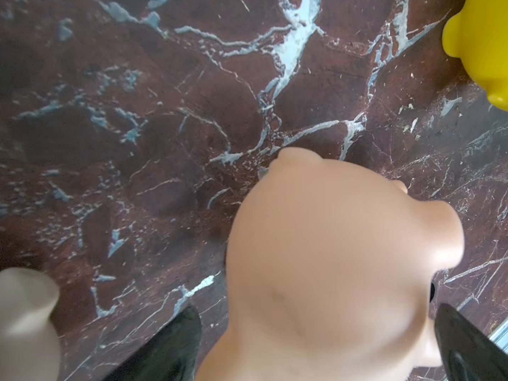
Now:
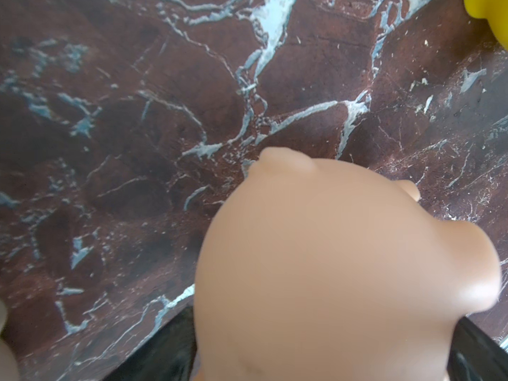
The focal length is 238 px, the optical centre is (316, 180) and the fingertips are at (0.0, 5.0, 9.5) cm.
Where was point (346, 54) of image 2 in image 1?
[347, 83]
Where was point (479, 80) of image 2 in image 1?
[456, 106]
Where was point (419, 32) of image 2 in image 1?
[406, 66]
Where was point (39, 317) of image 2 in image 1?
[75, 301]
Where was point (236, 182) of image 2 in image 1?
[252, 185]
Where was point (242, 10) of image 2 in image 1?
[265, 47]
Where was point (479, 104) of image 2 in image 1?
[456, 126]
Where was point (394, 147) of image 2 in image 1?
[385, 160]
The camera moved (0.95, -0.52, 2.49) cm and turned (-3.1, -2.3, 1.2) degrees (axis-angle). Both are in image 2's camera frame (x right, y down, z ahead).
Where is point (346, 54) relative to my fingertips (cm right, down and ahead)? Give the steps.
Same point in image 1: (347, 83)
Lens distortion: small
Without the rotation = (347, 83) rotated by (3.1, 2.3, -1.2) degrees = (355, 66)
Parallax in y = 66 - 54 = 12 px
Pixels from centre = 66 - 180 = -114 px
Depth = (focal length × move down - pixels from centre × move ahead) / parallax = (238 × (-0.52) - (-114) × 2.49) / 12 = (-123.76 - (-283.86)) / 12 = 160.1 / 12 = 13.3 cm
Right of the camera ≈ 1.7 cm
Down from the camera ≈ -6.6 cm
From the fingertips = (right, down, depth) - fingertips = (1.7, -6.6, 13.3) - (0.0, 5.0, 9.5) = (1.7, -11.6, 3.8) cm
Would the fingertips close on that exact spot? no
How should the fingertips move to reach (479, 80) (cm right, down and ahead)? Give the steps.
Same point in image 1: (456, 106)
Lens distortion: small
Without the rotation = (456, 106) rotated by (3.1, 2.3, -1.2) degrees = (470, 86)
Parallax in x = 470 - 479 = -9 px, too small to triangulate
Depth ≈ 17.4 cm
Right of the camera ≈ 11.9 cm
Down from the camera ≈ -6.8 cm
From the fingertips = (right, down, depth) - fingertips = (11.9, -6.8, 17.4) - (0.0, 5.0, 9.5) = (11.9, -11.8, 7.9) cm
Would the fingertips close on that exact spot? no
